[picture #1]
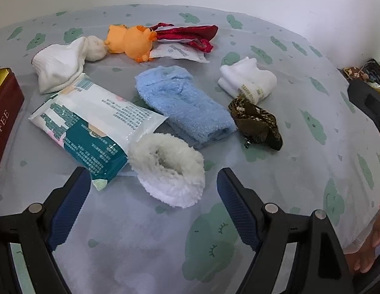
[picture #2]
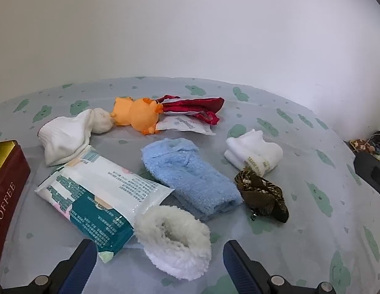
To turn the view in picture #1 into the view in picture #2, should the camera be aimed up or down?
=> Up
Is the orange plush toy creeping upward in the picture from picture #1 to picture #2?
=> No
